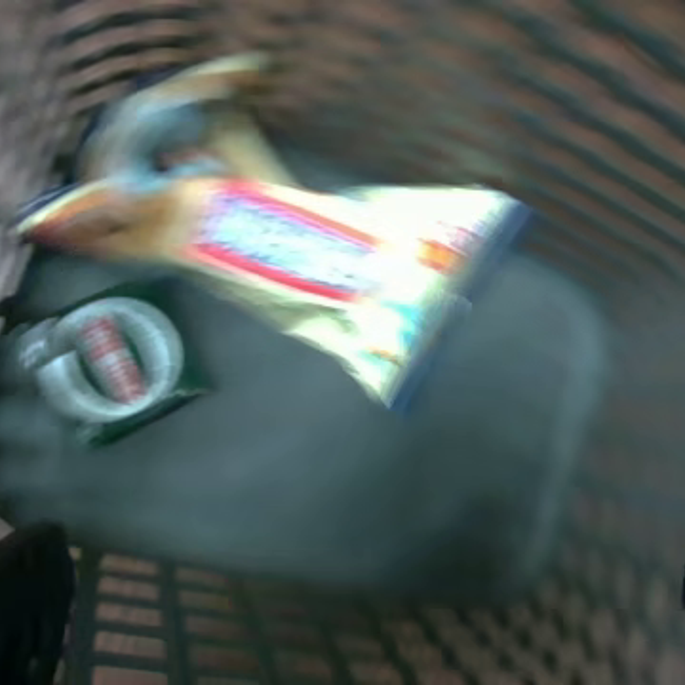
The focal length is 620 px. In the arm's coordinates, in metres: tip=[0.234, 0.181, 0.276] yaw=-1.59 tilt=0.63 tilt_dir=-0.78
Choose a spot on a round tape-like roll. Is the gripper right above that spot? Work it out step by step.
Round tape-like roll: pixel (113, 358)
Going straight down, the gripper lands at: (166, 402)
Gap right in the image ≈ -0.024 m
Gap up in the image ≈ 0.023 m
Image right, in the arm's axes = (cos(yaw), sin(yaw)) = (cos(-1.59), sin(-1.59)) = (-0.019, -1.000)
Image up, in the arm's axes = (-sin(yaw), cos(yaw)) = (1.000, -0.019)
Move = gap right × image right + gap up × image up = -0.024 × (-0.019, -1.000) + 0.023 × (1.000, -0.019) = (0.023, 0.024) m
Target = tip + move = (0.234, 0.181) + (0.023, 0.024) = (0.257, 0.205) m
Distance to move = √(0.023² + 0.024²) = 0.033 m
Lined up (within 0.02 m)? 0.033 ≥ 0.02, so no
